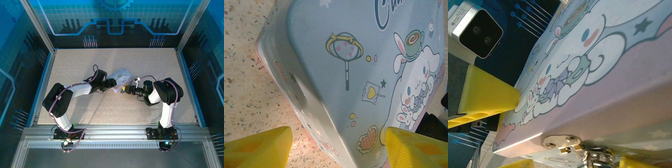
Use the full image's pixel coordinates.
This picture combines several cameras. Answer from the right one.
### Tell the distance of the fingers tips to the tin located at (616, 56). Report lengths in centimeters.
Distance is 6.8 centimeters.

